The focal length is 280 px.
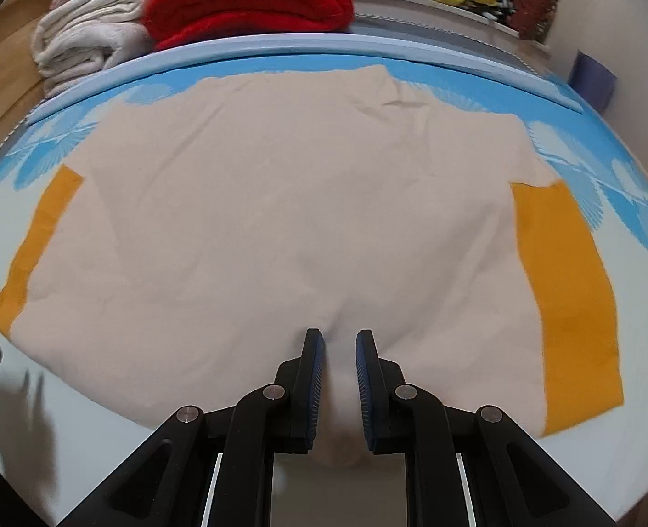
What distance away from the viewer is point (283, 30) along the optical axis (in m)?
0.54

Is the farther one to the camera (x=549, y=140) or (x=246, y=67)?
(x=246, y=67)

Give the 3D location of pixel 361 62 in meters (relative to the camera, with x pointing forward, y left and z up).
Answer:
(0.454, -0.068, 0.395)

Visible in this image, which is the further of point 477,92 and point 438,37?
point 438,37

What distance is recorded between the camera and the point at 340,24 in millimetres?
550

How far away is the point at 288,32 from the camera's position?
548 mm

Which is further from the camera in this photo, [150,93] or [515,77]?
[515,77]

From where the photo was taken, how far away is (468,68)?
496mm

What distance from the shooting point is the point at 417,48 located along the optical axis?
530 mm

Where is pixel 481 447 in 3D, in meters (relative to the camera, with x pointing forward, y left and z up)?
(0.053, -0.040, -0.048)

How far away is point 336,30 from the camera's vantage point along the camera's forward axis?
0.57 metres

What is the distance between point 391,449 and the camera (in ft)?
0.21

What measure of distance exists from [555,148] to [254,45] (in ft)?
2.12

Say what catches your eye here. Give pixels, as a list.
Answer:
- large cream garment (312, 204)

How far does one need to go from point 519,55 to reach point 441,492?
4.861ft

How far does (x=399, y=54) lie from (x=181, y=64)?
0.49 m

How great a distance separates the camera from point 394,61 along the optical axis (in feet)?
1.55

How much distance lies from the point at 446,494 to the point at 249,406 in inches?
2.21
